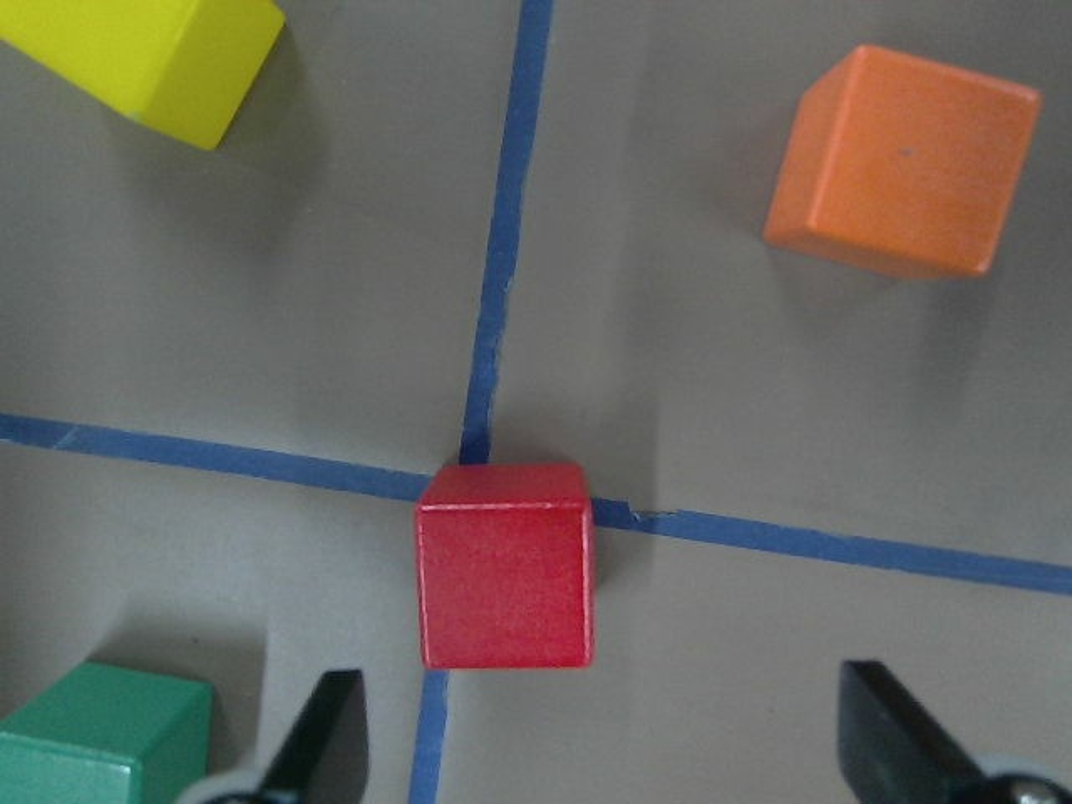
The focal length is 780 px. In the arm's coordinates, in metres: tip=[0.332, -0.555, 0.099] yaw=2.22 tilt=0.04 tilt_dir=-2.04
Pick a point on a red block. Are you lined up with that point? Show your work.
Red block: at (505, 531)
Going straight down, the gripper lands at: (588, 603)
Offset right in the picture ~ -0.022 m
Offset up in the picture ~ 0.021 m
Picture right, in the arm's axes = (cos(yaw), sin(yaw)) = (cos(2.22), sin(2.22)) = (-0.605, 0.797)
Picture up, in the arm's axes = (-sin(yaw), cos(yaw)) = (-0.797, -0.605)
Move = offset right * picture right + offset up * picture up = -0.022 * (-0.605, 0.797) + 0.021 * (-0.797, -0.605) = (-0.003, -0.030) m
New position = tip + move = (0.332, -0.555) + (-0.003, -0.030) = (0.329, -0.585) m
Length of the move = sqrt((-0.003)**2 + (-0.030)**2) = 0.030 m
Lined up (within 0.02 m)? 0.030 >= 0.02, so no
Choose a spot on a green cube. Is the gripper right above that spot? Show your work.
Green cube: at (113, 736)
Going straight down, the gripper lands at: (588, 603)
Offset right in the picture ~ -0.146 m
Offset up in the picture ~ -0.046 m
Picture right, in the arm's axes = (cos(yaw), sin(yaw)) = (cos(2.22), sin(2.22)) = (-0.605, 0.797)
Picture up, in the arm's axes = (-sin(yaw), cos(yaw)) = (-0.797, -0.605)
Move = offset right * picture right + offset up * picture up = -0.146 * (-0.605, 0.797) + (-0.046) * (-0.797, -0.605) = (0.125, -0.089) m
New position = tip + move = (0.332, -0.555) + (0.125, -0.089) = (0.457, -0.644) m
Length of the move = sqrt(0.125**2 + (-0.089)**2) = 0.153 m
Lined up (within 0.02 m)? 0.153 >= 0.02, so no
